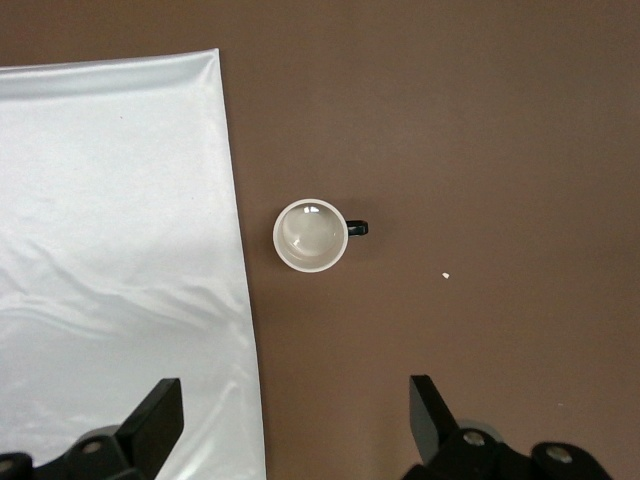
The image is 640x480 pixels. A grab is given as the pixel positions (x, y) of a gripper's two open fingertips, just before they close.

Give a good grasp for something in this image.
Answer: [[315, 249], [319, 279]]

